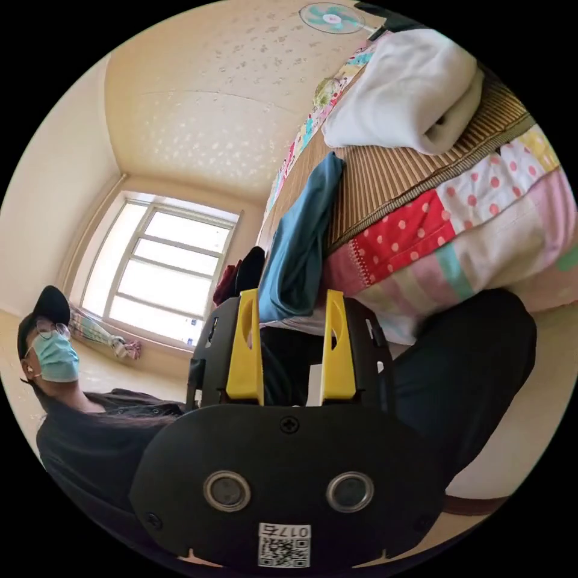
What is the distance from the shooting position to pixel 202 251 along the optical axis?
5.518 feet

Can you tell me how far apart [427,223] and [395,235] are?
0.028m

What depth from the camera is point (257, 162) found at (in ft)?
4.260

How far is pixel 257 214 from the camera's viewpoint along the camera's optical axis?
1.809 m

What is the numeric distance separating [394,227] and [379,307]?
0.079m

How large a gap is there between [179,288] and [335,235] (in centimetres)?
181.2

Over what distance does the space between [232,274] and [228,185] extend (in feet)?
4.625

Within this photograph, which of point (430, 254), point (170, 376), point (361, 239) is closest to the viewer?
point (430, 254)

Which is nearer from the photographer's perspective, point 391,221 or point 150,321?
point 391,221

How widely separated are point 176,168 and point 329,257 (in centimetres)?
223.3

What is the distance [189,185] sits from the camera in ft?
5.148

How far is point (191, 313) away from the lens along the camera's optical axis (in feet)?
4.999

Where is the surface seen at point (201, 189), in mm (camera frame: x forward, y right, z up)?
(1616, -1042, 1250)

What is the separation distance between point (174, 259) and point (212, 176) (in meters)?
1.014

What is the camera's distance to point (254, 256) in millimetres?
686

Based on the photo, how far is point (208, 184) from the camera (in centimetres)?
157.5

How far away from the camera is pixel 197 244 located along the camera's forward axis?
1710mm

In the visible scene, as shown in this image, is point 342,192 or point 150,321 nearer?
point 342,192

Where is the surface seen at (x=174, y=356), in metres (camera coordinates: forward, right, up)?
(1.287, -1.056, -0.570)

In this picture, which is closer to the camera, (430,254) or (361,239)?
(430,254)

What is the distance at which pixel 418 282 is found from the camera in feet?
0.354

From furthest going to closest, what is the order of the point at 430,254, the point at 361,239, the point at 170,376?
the point at 170,376, the point at 361,239, the point at 430,254

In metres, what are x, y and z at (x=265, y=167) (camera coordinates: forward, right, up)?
(1.338, -0.221, 1.230)
